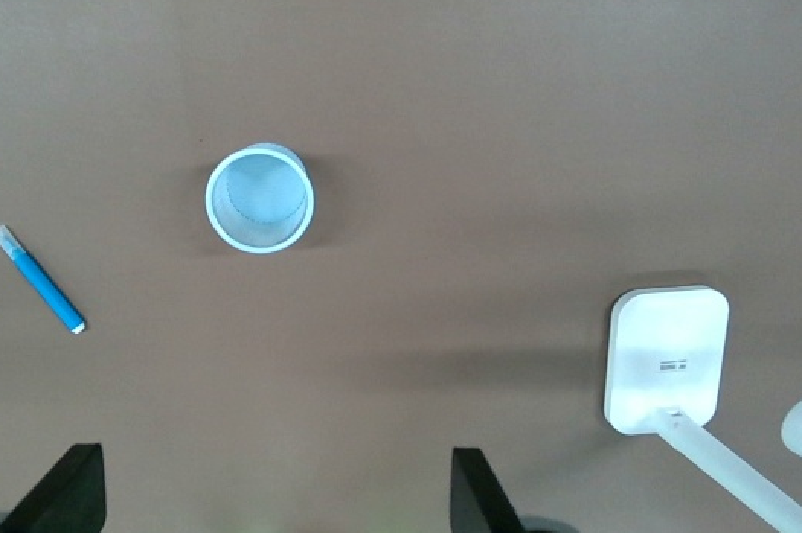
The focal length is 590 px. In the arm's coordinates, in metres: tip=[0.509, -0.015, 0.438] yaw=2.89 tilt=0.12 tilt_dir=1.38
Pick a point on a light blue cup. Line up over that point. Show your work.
Light blue cup: pixel (259, 197)
Going straight down, the gripper lands at: (303, 222)
Gap right in the picture ≈ -0.044 m
Gap up in the picture ≈ 0.009 m
Picture right, in the arm's axes = (cos(yaw), sin(yaw)) = (cos(2.89), sin(2.89)) = (-0.969, 0.249)
Picture up, in the arm's axes = (-sin(yaw), cos(yaw)) = (-0.249, -0.969)
Move = gap right · picture right + gap up · picture up = -0.044 · (-0.969, 0.249) + 0.009 · (-0.249, -0.969) = (0.040, -0.020) m
New position = tip + move = (0.509, -0.015) + (0.040, -0.020) = (0.549, -0.035) m
Length of the move = √(0.040² + (-0.020)²) = 0.045 m
Lined up already (within 0.02 m)? 0.045 ≥ 0.02, so no
